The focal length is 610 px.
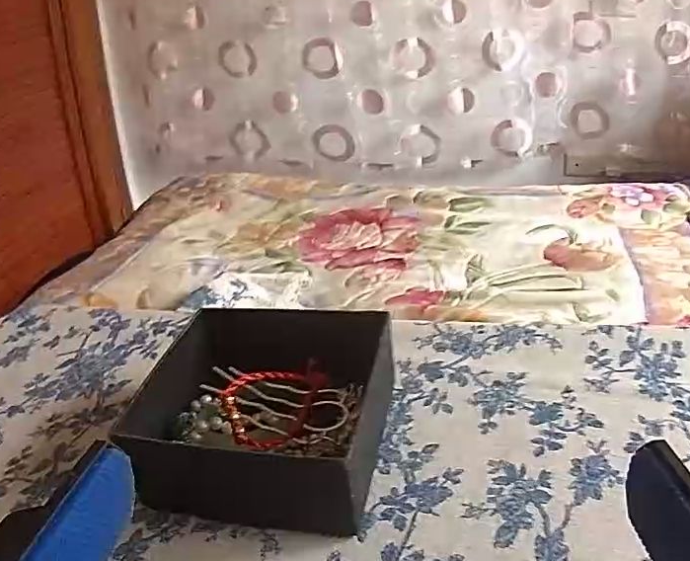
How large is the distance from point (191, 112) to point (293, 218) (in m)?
1.120

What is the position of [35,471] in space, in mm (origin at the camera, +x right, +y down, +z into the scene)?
(-204, 124, 347)

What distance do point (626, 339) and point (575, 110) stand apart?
1.829m

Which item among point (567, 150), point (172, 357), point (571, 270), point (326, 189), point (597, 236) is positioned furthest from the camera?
point (567, 150)

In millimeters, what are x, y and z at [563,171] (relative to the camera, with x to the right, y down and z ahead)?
(800, -403, 2115)

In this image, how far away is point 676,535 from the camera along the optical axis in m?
0.080

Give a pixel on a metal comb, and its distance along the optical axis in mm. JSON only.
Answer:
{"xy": [310, 399], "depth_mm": 345}

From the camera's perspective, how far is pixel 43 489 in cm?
33.3

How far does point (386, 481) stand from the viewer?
1.056ft

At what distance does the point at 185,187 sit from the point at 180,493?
1.345 m

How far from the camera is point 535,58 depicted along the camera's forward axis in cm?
195.2

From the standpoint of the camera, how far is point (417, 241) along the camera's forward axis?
126.0 centimetres

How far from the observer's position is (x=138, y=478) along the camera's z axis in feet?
0.995

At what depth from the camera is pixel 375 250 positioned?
4.113 feet

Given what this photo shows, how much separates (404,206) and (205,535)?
1178 millimetres

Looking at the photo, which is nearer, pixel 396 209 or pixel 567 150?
pixel 396 209

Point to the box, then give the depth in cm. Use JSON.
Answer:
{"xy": [261, 419], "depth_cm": 34.1}

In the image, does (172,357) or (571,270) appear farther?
(571,270)

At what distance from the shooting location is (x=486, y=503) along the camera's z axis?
29.7 cm
